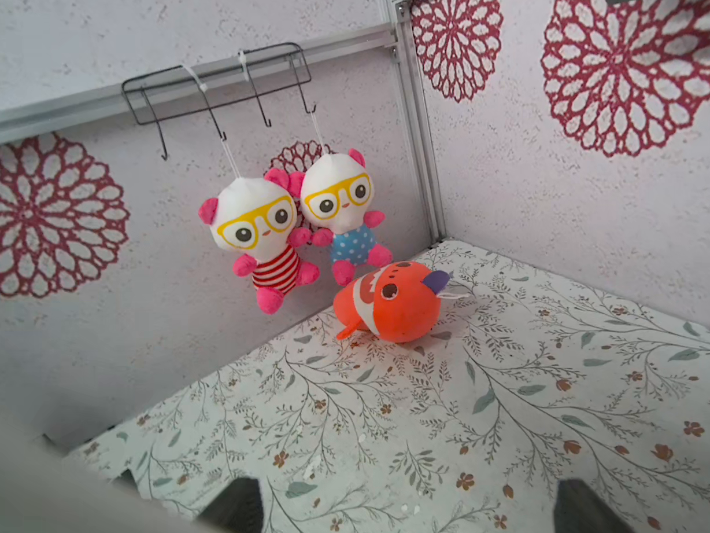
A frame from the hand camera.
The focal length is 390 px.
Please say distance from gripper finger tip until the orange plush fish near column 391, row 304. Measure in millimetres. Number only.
396
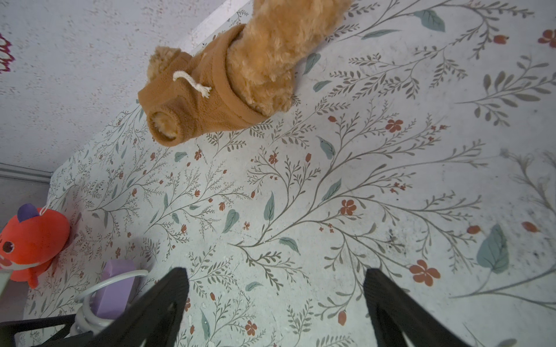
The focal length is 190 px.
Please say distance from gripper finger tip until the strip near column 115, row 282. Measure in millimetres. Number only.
301
